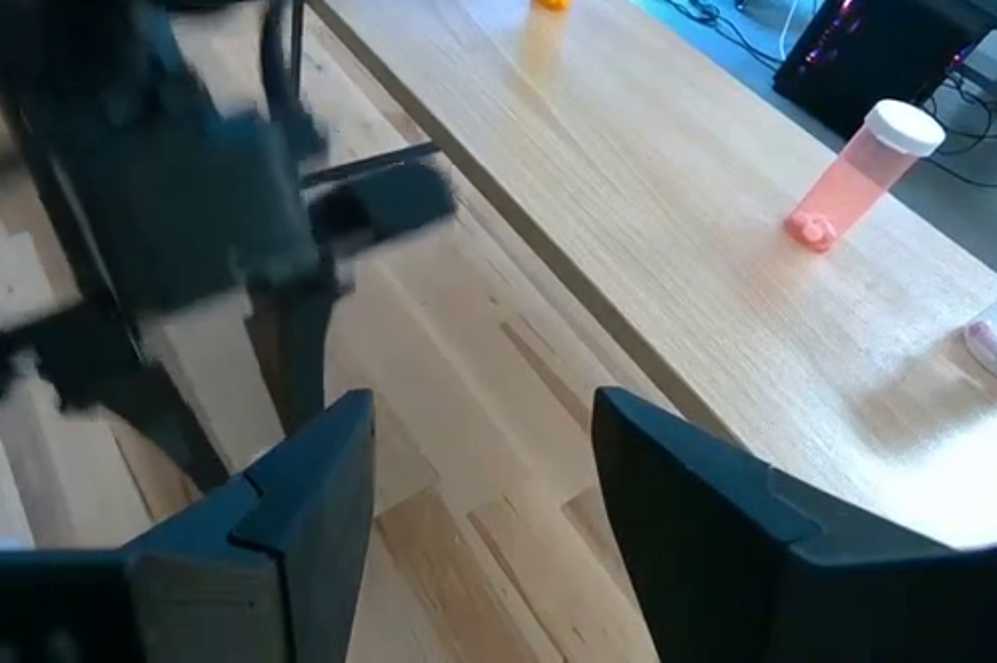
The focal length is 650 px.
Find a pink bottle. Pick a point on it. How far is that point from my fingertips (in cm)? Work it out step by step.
Where the fingertips would meet: at (497, 414), depth: about 10.9 cm
Pink bottle: at (899, 133), depth: about 23.9 cm
Forward = object depth - fingertip depth = 23.9 - 10.9 = 13.0 cm
Right of the fingertips: about 16.2 cm
Down from the fingertips: about -8.1 cm
Total distance = sqrt(forward^2 + right^2 + down^2) = sqrt(13.0^2 + 16.2^2 + (-8.1)^2) = 22.3 cm
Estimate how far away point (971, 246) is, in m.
2.165
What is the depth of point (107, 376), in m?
0.186
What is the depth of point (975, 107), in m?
2.645
